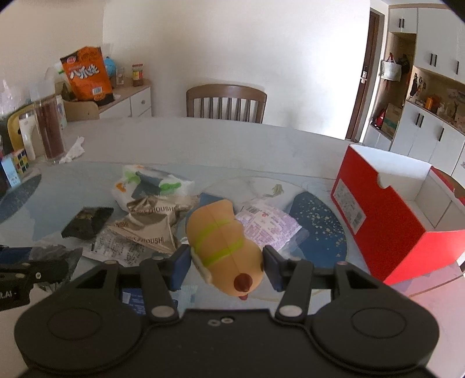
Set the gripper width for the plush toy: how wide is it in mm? 38
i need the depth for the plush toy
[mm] 128
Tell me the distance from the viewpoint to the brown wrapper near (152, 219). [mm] 228
